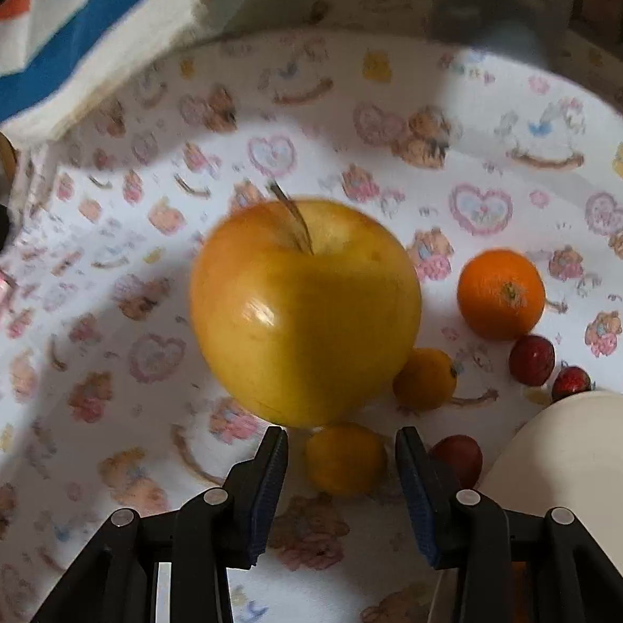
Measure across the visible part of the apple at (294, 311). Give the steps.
Physical size ≈ 7.9 cm
Edge pixels: (211, 371), (396, 238)
Size in pixels = √((396 - 211)² + (371 - 238)²) = 228 px
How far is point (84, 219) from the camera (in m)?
0.249
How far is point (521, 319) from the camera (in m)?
0.146
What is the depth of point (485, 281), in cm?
14.9
